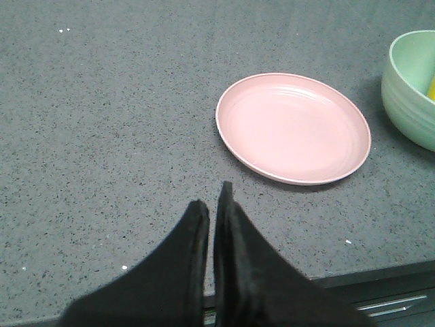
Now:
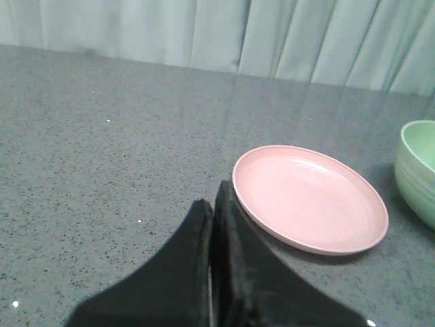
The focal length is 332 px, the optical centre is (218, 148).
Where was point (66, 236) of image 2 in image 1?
[59, 197]
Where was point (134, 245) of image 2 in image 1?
[125, 198]
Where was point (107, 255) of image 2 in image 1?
[101, 211]
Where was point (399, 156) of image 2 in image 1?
[385, 76]
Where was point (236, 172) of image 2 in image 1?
[220, 110]
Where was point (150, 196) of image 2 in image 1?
[135, 146]
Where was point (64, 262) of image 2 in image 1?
[61, 223]
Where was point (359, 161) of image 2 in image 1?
[348, 78]
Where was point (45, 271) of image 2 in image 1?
[46, 234]
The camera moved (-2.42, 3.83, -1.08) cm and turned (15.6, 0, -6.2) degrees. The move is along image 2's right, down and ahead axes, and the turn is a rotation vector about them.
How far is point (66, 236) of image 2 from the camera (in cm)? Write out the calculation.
Match in image 1: (59, 197)
Lens distortion: small
Without the rotation = (59, 197) rotated by (-15.6, 0, 6.2) degrees = (37, 276)
Shift in y = 276 - 236 = 40 px
Pixels from centre = 276 - 148 = 128 px
Depth = (focal length * move down - pixels from centre * move ahead) / shift = (332 * 3.83 - 128 * (-1.08)) / 40 = (1271.56 - (-138.24)) / 40 = 1409.8 / 40 = 35.2 cm
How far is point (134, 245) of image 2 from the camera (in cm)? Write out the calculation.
Match in image 1: (125, 198)
Lens distortion: small
Without the rotation = (125, 198) rotated by (-15.6, 0, 6.2) degrees = (107, 285)
Shift in y = 285 - 245 = 40 px
Pixels from centre = 285 - 148 = 137 px
Depth = (focal length * move down - pixels from centre * move ahead) / shift = (332 * 3.83 - 137 * (-1.08)) / 40 = (1271.56 - (-147.96)) / 40 = 1419.52 / 40 = 35.5 cm
